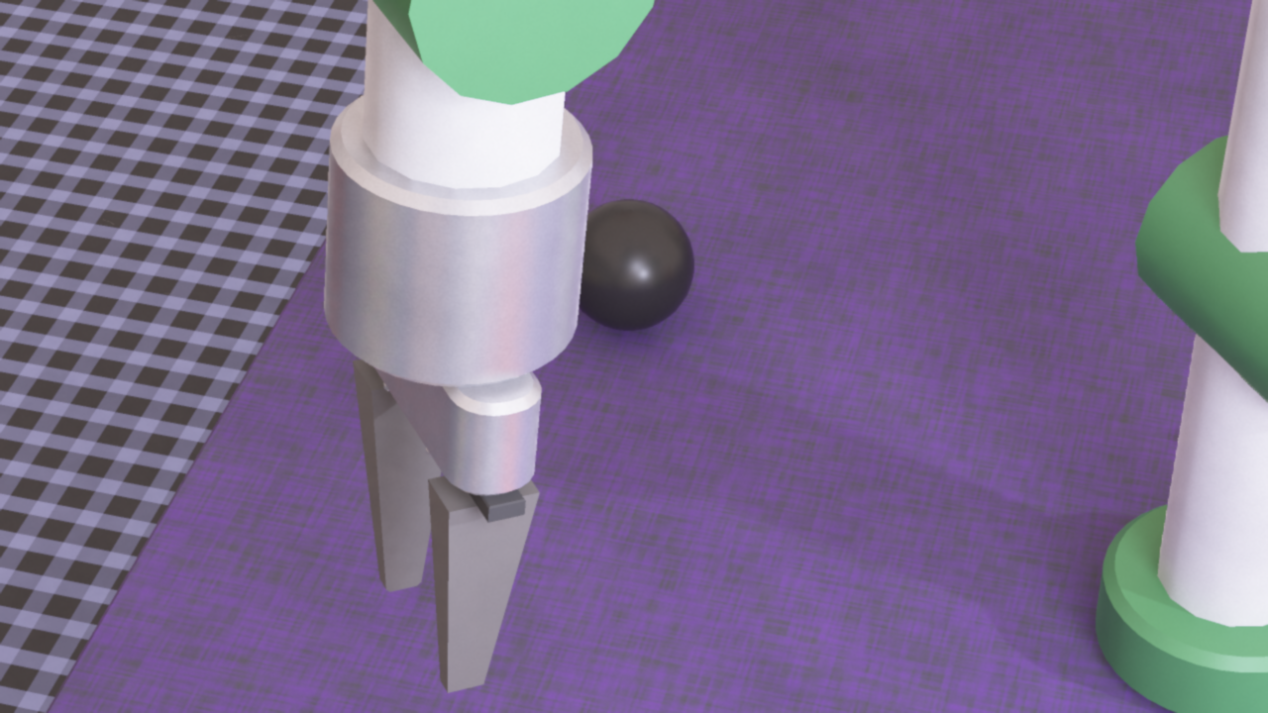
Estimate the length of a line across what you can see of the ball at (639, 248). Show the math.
Real span ≈ 5.5 cm
Edge pixels: (632, 330), (644, 201)
Span in pixels = √((644 - 632)² + (330 - 201)²) = 130 px
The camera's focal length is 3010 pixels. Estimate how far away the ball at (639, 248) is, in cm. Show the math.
Depth = focal length · real span / span in pixels = 3010 · 5.5 / 130 = 127.3 cm
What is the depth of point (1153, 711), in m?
1.128
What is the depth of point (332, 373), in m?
1.279
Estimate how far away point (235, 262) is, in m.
2.579
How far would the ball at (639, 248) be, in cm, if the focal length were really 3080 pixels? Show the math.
Depth = focal length · real span / span in pixels = 3080 · 5.5 / 130 = 130.3 cm
